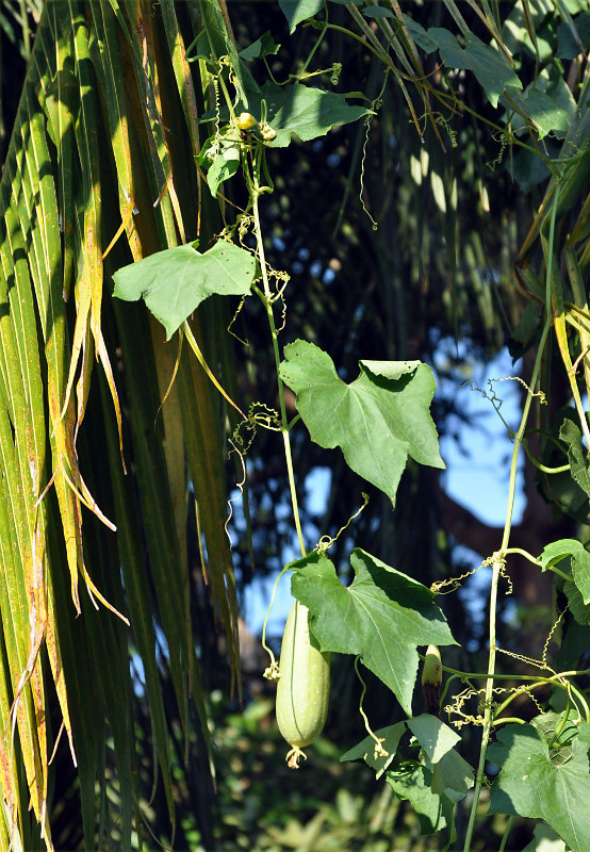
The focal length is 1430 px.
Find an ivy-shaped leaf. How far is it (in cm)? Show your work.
Location: (365, 412)
Endpoints: (284, 361), (442, 461)
Span in pixels = sqrt((442 - 284)^2 + (461 - 361)^2) = 187 px
Real span: about 17.4 cm
Depth = focal length * real span / span in pixels = 1430 * 17.4 / 187 = 133.1 cm
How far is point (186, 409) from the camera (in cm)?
159.0
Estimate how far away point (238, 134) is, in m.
1.406
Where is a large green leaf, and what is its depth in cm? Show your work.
Location: (372, 616)
Endpoints: (295, 562), (416, 652)
Span in pixels = sqrt((416 - 295)^2 + (652 - 562)^2) = 151 px
Real span: about 13.5 cm
Depth = focal length * real span / span in pixels = 1430 * 13.5 / 151 = 127.8 cm
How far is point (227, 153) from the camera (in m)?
1.400
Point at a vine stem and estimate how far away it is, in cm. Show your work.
Location: (277, 354)
Endpoints: (255, 159), (302, 555)
Span in pixels = sqrt((302 - 255)^2 + (555 - 159)^2) = 399 px
Real span: about 37.9 cm
Depth = focal length * real span / span in pixels = 1430 * 37.9 / 399 = 135.8 cm
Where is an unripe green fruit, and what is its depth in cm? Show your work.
Location: (301, 686)
Endpoints: (297, 601), (297, 767)
Span in pixels = 767 - 601 = 166 px
Real span: about 14.8 cm
Depth = focal length * real span / span in pixels = 1430 * 14.8 / 166 = 127.5 cm
